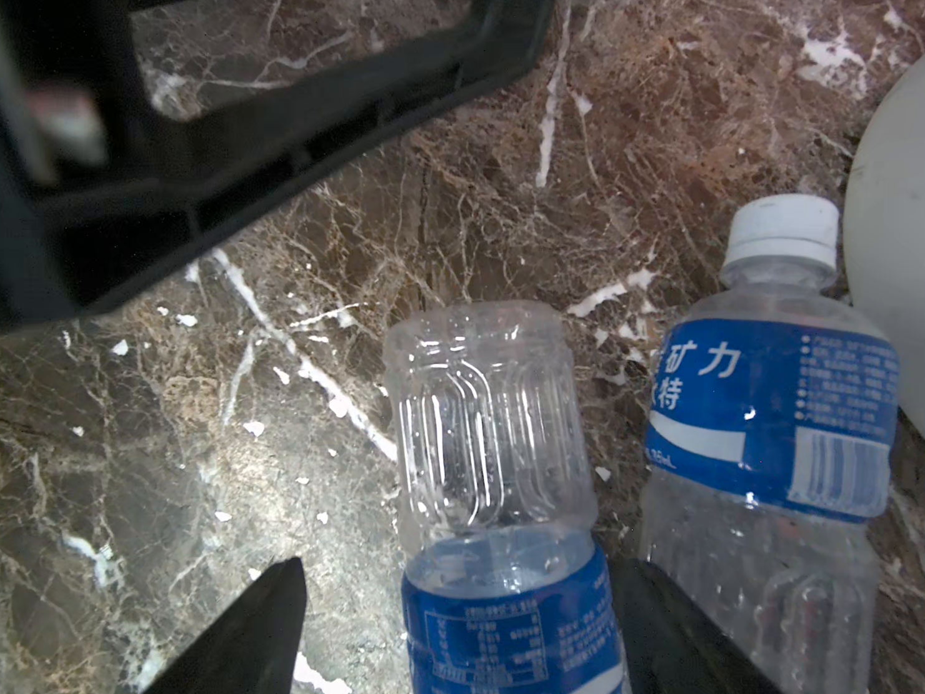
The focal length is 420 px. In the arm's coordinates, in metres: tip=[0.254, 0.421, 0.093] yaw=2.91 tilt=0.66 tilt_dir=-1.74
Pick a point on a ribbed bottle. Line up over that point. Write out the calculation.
Ribbed bottle: pixel (494, 452)
Spot straight below the gripper: (457, 560)
Gap right in the picture ≈ 0.010 m
Gap up in the picture ≈ 0.027 m
Picture right, in the arm's axes = (cos(yaw), sin(yaw)) = (cos(2.91), sin(2.91)) = (-0.973, 0.230)
Picture up, in the arm's axes = (-sin(yaw), cos(yaw)) = (-0.230, -0.973)
Move = gap right × picture right + gap up × picture up = 0.010 × (-0.973, 0.230) + 0.027 × (-0.230, -0.973) = (-0.016, -0.024) m
Goal = tip + move = (0.254, 0.421) + (-0.016, -0.024) = (0.238, 0.397) m
Length of the move = √((-0.016)² + (-0.024)²) = 0.029 m
Lined up before moving (within 0.02 m)? 0.029 ≥ 0.02, so no
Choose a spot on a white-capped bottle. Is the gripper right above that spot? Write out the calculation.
White-capped bottle: pixel (774, 412)
Spot straight below the gripper: (457, 560)
Gap right in the picture ≈ 0.084 m
Gap up in the picture ≈ 0.036 m
Picture right, in the arm's axes = (cos(yaw), sin(yaw)) = (cos(2.91), sin(2.91)) = (-0.973, 0.230)
Picture up, in the arm's axes = (-sin(yaw), cos(yaw)) = (-0.230, -0.973)
Move = gap right × picture right + gap up × picture up = 0.084 × (-0.973, 0.230) + 0.036 × (-0.230, -0.973) = (-0.090, -0.016) m
Goal = tip + move = (0.254, 0.421) + (-0.090, -0.016) = (0.164, 0.405) m
Length of the move = √((-0.090)² + (-0.016)²) = 0.091 m
Lined up (within 0.02 m)? 0.091 ≥ 0.02, so no
